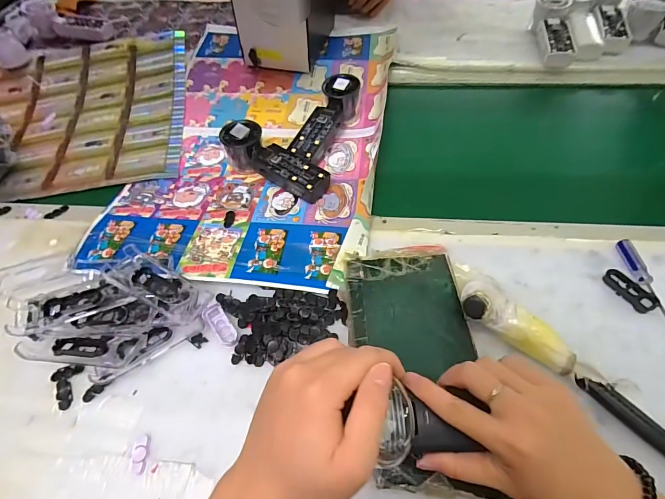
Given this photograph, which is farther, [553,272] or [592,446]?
[553,272]

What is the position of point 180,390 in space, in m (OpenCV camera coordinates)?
(-0.143, 0.133, 0.344)

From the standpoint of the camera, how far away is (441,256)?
396mm

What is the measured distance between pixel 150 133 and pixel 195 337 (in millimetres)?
397

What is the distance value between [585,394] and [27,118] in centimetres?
92.7

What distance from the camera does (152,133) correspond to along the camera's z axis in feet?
1.968

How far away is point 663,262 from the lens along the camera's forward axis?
0.400m

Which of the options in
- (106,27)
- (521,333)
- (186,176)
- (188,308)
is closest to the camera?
(521,333)

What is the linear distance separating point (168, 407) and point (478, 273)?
0.342 metres

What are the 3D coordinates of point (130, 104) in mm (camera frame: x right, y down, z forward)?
(-363, -262, 658)

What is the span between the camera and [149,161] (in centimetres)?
55.7

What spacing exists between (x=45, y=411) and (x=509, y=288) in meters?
0.472

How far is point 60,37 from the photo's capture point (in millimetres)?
801

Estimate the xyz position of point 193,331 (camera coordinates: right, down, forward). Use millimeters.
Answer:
(-140, 83, 367)

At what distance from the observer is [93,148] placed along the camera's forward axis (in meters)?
0.588

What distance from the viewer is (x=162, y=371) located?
35.4cm

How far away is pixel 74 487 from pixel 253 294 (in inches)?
8.50

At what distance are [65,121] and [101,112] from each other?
6.4cm

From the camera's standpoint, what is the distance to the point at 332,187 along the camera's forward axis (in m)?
0.503

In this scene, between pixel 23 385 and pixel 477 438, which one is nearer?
pixel 477 438

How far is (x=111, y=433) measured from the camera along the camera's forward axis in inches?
12.64

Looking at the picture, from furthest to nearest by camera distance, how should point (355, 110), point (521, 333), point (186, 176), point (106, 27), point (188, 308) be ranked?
point (106, 27), point (355, 110), point (186, 176), point (188, 308), point (521, 333)

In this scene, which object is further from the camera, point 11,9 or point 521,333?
point 11,9
